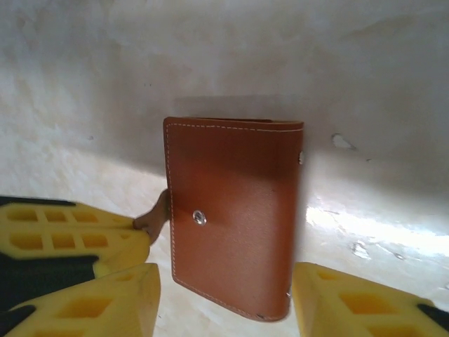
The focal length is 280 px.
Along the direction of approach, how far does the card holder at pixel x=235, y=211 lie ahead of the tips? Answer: 4.6 cm
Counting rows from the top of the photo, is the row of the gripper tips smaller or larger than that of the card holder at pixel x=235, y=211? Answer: larger
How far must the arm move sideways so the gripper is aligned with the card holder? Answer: right: 0.5 cm
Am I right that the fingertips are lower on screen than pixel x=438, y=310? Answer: no
